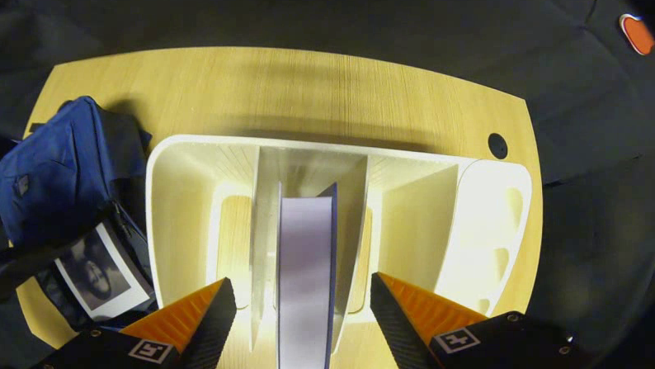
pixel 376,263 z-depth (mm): 343
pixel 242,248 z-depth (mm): 333
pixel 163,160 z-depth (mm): 176
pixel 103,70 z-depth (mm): 303
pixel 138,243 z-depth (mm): 266
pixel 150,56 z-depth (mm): 322
